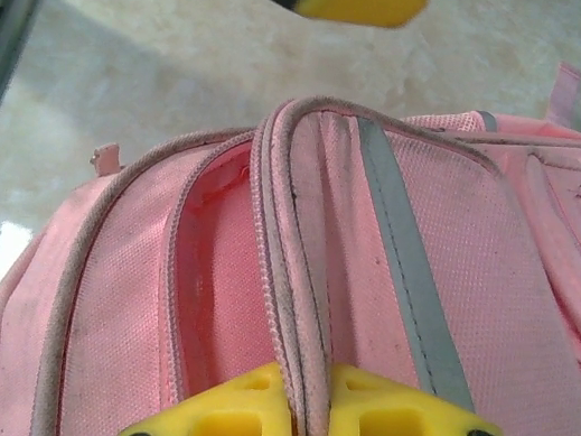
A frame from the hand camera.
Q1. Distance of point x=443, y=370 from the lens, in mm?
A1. Around 120 millimetres.

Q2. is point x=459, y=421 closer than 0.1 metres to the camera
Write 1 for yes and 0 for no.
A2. 1

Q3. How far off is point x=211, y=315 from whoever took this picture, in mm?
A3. Around 126 millimetres.

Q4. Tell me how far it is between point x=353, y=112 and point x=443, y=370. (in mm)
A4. Around 83 millimetres.

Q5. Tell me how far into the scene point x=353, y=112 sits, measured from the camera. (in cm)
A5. Around 14.5 centimetres.

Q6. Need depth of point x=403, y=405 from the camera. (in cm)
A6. Around 7.1 centimetres.

